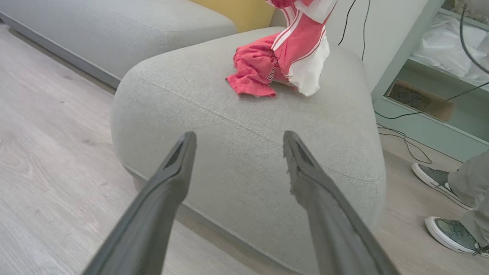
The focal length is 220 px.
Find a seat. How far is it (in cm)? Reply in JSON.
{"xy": [228, 127], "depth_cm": 36.3}
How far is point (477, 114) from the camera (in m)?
1.23
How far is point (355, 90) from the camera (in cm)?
58.5
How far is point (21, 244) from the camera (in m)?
0.40
